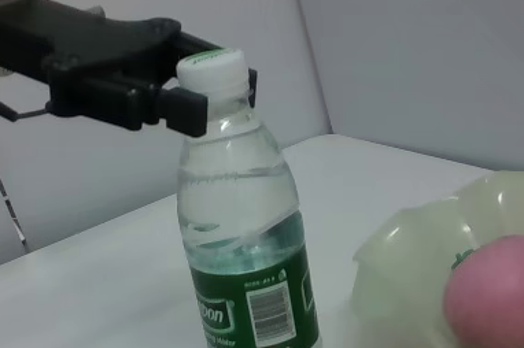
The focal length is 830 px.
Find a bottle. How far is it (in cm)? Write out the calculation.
Pixel: (240, 218)
Endpoints: (185, 248), (302, 224)
Size in pixels = sqrt((302 - 185)**2 + (248 - 224)**2) = 119 px
Real size ~ 5.9 cm
Depth = focal length * real size / size in pixels = 830 * 5.9 / 119 = 41.2 cm
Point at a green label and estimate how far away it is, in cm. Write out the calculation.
Pixel: (258, 317)
Endpoints: (203, 323), (313, 301)
Size in pixels = sqrt((313 - 203)**2 + (323 - 301)**2) = 112 px
Real size ~ 5.8 cm
Depth = focal length * real size / size in pixels = 830 * 5.8 / 112 = 43.0 cm
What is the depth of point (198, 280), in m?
0.423
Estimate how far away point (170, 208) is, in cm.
82.6
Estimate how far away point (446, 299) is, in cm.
44.8
